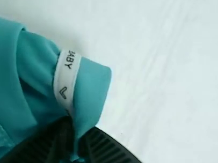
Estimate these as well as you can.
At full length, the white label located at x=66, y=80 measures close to 3 cm.
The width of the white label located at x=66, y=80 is 1 cm.
